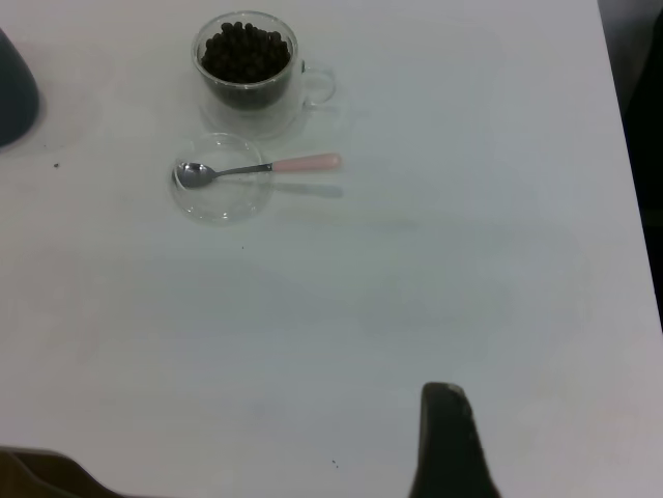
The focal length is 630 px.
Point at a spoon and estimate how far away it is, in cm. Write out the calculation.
Location: (194, 175)
Opposite edges: (177, 175), (339, 166)
Span in pixels = sqrt((339 - 177)^2 + (175 - 166)^2) = 162 px
Actual span ≈ 14.6 cm
Depth = focal length * actual span / span in pixels = 630 * 14.6 / 162 = 56.8 cm
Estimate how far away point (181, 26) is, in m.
0.65
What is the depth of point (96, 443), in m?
0.45
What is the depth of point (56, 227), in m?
0.53
